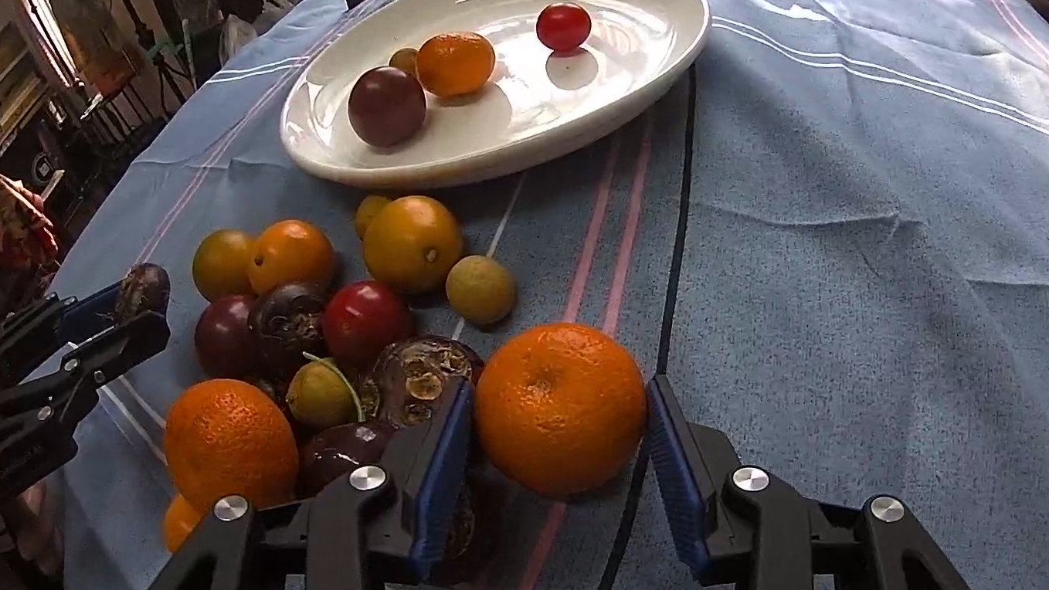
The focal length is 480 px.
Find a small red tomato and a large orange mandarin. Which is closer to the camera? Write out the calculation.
Small red tomato: at (565, 26), depth: about 24.3 cm
Large orange mandarin: at (560, 396), depth: about 10.7 cm
Depths: 10.7 < 24.3
Closer: large orange mandarin
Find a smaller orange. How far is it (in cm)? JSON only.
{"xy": [453, 62], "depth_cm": 22.6}
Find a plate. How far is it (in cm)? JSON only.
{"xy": [543, 103], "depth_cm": 23.1}
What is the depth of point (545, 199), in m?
0.20
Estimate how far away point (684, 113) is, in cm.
21.6
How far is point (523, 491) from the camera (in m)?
0.13
